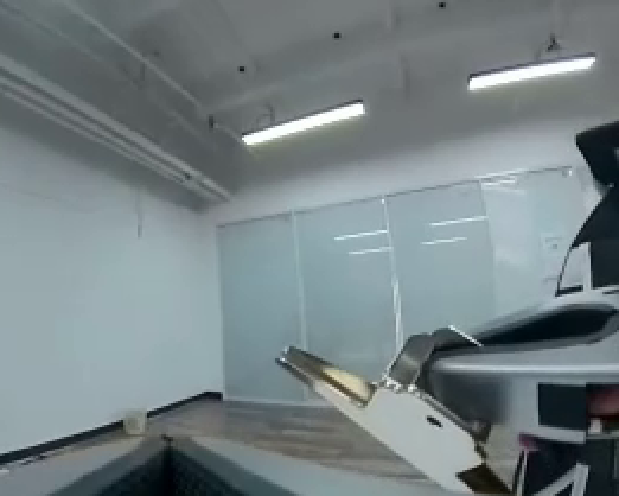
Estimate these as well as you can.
estimated depth of pixel (x=290, y=141) ... 4.79 metres
pixel (x=112, y=70) distance to camera ... 2.54 metres
pixel (x=112, y=70) to pixel (x=297, y=210) straight line ... 2.72 metres
depth of pixel (x=413, y=17) ... 3.43 metres
